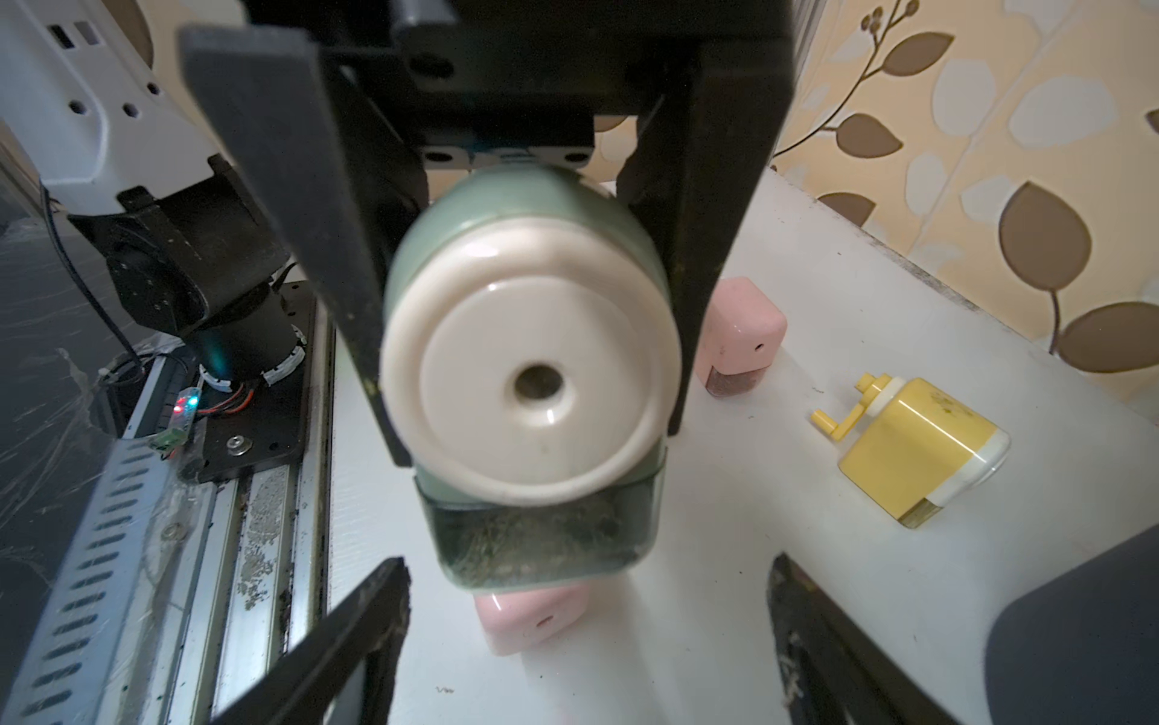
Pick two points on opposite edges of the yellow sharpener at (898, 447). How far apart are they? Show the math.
Actual size ≈ 8.8 cm
Edges: (862, 489), (946, 394)
Apparent size = √((946 - 862)² + (489 - 394)²) = 127 px
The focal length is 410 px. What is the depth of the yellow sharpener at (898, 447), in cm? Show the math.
Depth = focal length × actual size / apparent size = 410 × 8.8 / 127 = 28.4 cm
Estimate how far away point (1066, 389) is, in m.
0.409
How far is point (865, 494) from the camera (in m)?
0.311
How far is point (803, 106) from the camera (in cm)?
67.1
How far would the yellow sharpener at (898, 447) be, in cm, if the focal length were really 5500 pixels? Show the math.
Depth = focal length × actual size / apparent size = 5500 × 8.8 / 127 = 381.1 cm
